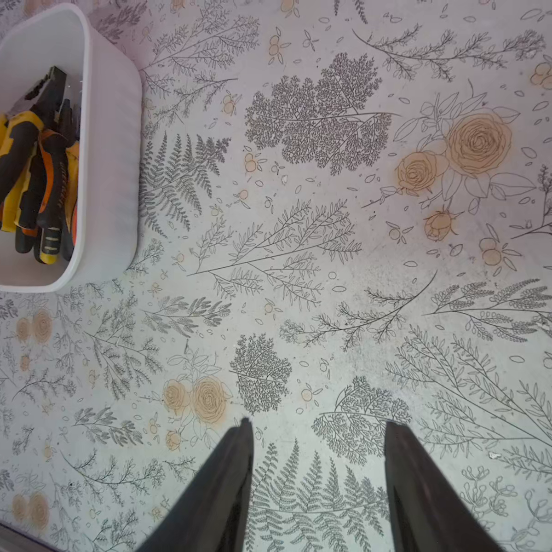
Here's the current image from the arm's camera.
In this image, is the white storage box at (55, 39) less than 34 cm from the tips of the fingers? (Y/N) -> N
